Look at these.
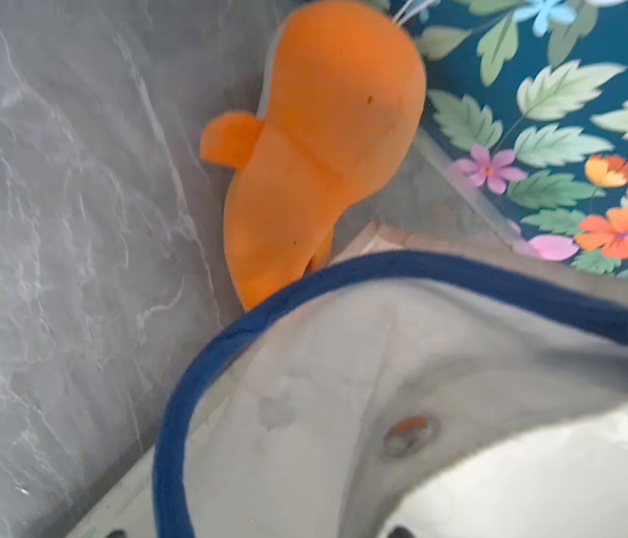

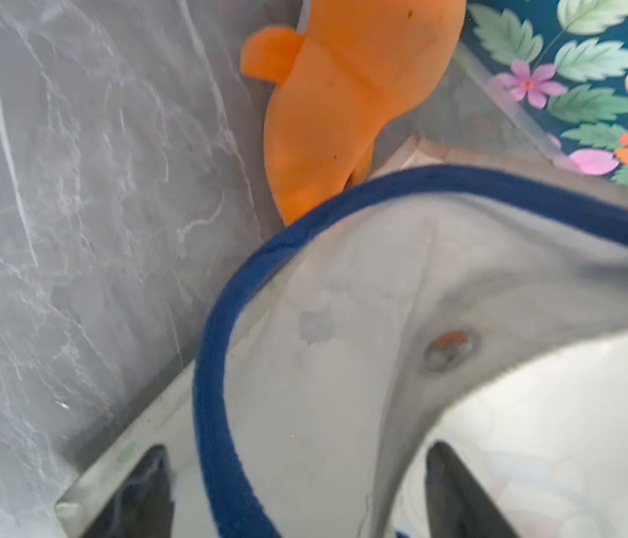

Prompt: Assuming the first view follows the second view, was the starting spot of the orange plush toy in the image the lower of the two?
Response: No.

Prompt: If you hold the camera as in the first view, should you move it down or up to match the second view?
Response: Down.

